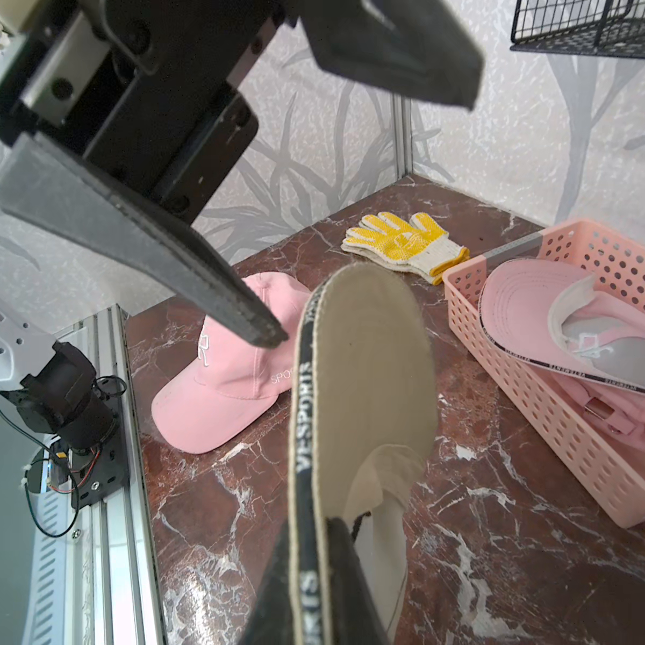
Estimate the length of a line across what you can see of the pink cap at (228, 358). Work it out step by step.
Real size ≈ 12.4 cm
Edge pixels: (199, 340), (281, 392)
Apparent size = sqrt((281 - 199)^2 + (392 - 340)^2) = 97 px
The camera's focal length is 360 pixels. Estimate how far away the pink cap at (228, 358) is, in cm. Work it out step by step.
Distance from the camera = focal length * real size / apparent size = 360 * 12.4 / 97 = 46.0 cm
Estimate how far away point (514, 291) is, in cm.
39.8
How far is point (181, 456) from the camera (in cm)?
46.8
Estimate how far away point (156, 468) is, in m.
0.465
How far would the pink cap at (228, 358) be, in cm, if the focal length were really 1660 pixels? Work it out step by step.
Distance from the camera = focal length * real size / apparent size = 1660 * 12.4 / 97 = 212.2 cm
